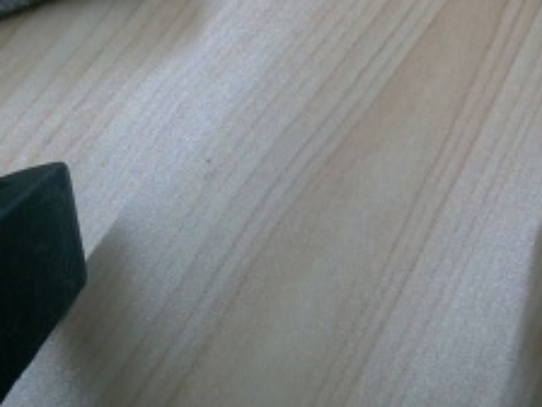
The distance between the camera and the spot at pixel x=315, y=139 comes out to 10.6 centimeters.
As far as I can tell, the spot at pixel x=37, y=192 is 7.3 centimeters from the camera.
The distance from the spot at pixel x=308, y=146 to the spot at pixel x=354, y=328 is 3.6 centimeters.
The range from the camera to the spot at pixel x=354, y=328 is 9.2 centimeters.
